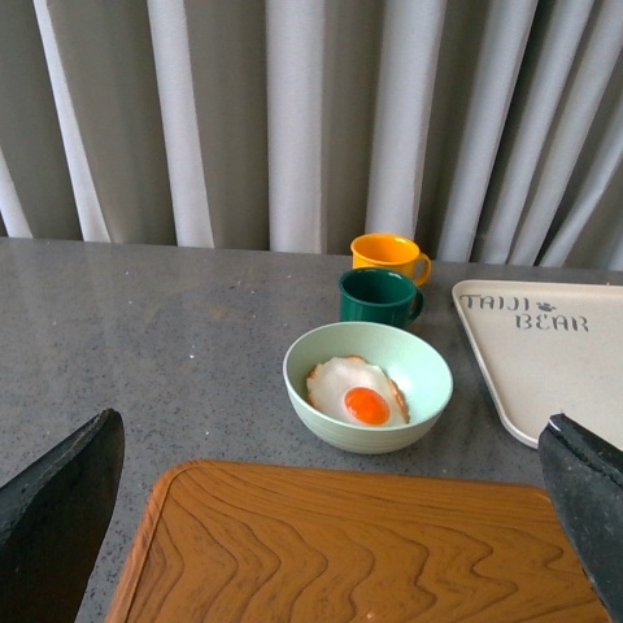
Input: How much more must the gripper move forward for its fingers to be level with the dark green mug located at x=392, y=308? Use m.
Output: Roughly 0.333 m ahead of the tips.
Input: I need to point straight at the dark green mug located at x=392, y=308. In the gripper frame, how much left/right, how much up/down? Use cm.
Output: Move the gripper 9.3 cm to the right and 15.7 cm down.
